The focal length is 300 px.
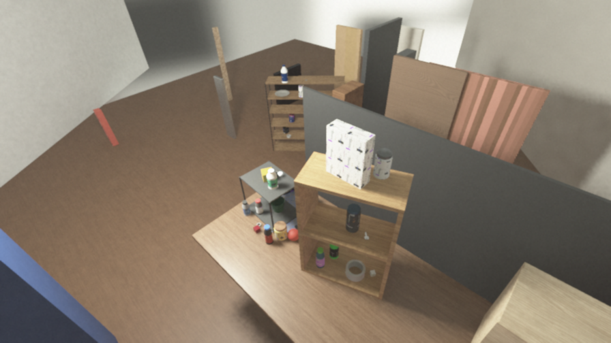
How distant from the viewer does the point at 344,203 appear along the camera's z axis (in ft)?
7.55

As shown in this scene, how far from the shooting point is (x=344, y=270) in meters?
1.58

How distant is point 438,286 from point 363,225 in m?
0.52

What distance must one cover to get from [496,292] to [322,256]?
1.03m

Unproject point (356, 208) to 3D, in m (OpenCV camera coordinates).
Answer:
(0.223, 0.161, 1.303)

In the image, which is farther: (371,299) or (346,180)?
(371,299)

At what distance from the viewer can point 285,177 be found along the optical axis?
1.79 metres

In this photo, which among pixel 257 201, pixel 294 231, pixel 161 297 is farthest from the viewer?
pixel 161 297

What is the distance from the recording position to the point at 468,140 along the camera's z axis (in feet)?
8.10

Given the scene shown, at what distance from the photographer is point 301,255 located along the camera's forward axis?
1515 millimetres

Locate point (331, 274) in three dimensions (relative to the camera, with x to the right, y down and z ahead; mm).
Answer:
(132, 535, 1561)

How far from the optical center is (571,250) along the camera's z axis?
1.30 meters

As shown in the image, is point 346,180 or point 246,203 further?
point 246,203

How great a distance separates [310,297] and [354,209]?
1.738 ft

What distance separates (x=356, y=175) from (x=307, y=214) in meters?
0.39

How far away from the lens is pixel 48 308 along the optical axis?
1353 mm

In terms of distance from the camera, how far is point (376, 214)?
209.3cm
